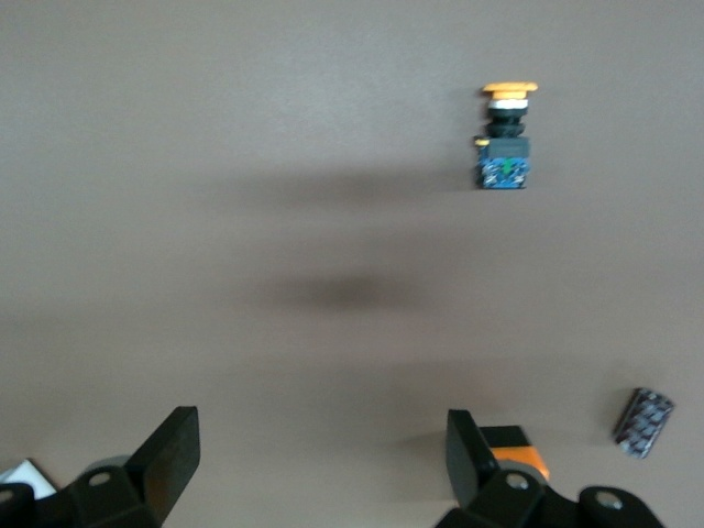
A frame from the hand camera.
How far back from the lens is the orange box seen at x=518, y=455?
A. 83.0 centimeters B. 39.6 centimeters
B.
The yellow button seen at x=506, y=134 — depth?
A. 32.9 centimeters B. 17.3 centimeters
A.
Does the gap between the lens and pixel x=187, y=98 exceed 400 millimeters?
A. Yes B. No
B.
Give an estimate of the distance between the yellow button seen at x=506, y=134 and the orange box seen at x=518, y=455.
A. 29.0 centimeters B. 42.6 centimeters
A.
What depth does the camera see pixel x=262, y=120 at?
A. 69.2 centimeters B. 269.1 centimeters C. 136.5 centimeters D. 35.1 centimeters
D.
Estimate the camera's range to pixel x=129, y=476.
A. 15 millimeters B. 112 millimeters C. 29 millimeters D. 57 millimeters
B.
